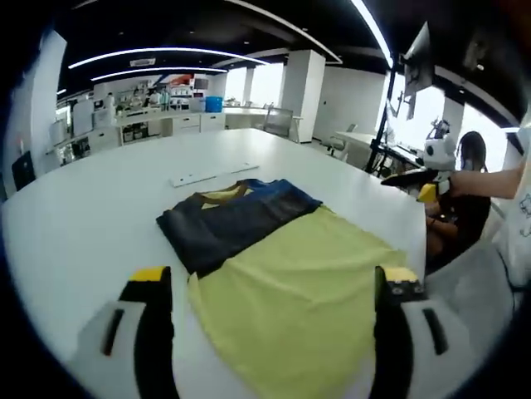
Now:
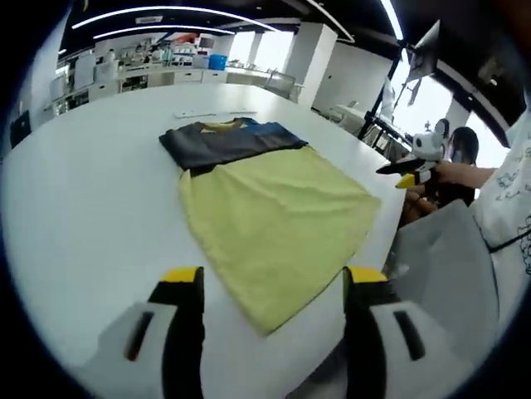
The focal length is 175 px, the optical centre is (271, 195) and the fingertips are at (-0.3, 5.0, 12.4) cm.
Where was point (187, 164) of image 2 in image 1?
[193, 264]
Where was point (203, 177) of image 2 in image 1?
[212, 276]
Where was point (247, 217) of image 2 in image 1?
[268, 324]
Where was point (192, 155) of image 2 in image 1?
[196, 248]
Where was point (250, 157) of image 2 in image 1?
[261, 240]
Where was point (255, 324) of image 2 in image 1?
out of view
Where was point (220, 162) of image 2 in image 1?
[229, 255]
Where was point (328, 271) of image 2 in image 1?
[356, 360]
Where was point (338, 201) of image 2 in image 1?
[362, 273]
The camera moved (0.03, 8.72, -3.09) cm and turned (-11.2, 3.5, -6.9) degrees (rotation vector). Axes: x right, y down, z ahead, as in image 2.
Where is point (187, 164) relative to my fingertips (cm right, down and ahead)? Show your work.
Same point in image 1: (193, 264)
Lens distortion: too large to triangulate
Depth by eye: about 25.5 cm
Right of the camera: about -13.5 cm
Down from the camera: about -5.1 cm
Offset = (right, down, depth) - fingertips = (-13.5, -5.1, 25.5) - (-0.3, 5.0, 12.4) = (-13.2, -10.1, 13.1) cm
Is that point where the fingertips would close? no
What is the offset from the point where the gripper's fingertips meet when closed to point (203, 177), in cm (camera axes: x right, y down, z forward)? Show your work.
Same point in image 1: (212, 276)
Lens distortion: too large to triangulate
Depth by eye: about 25.6 cm
Right of the camera: about -10.6 cm
Down from the camera: about -2.8 cm
Offset = (right, down, depth) - fingertips = (-10.6, -2.8, 25.6) - (-0.3, 5.0, 12.4) = (-10.3, -7.8, 13.2) cm
Is that point where the fingertips would close? no
